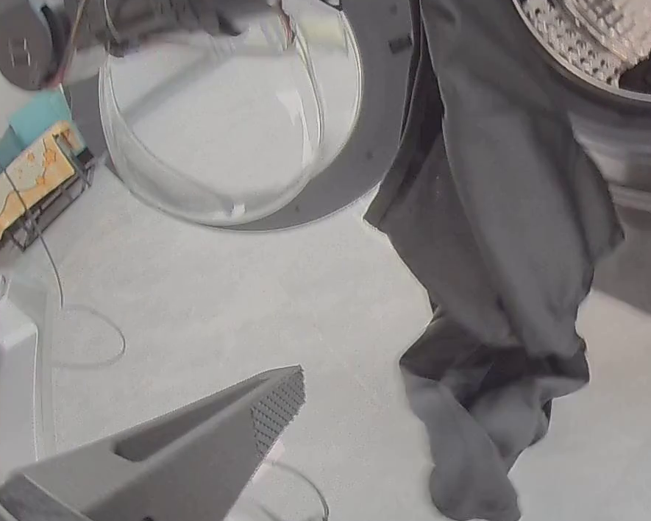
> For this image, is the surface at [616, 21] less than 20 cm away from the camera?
no
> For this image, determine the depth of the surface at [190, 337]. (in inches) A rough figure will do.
37 in
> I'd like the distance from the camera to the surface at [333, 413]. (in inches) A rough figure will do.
25 in
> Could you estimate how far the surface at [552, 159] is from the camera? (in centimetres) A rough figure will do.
18 cm
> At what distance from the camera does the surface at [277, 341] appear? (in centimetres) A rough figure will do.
80 cm
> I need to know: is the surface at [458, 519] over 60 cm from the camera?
no
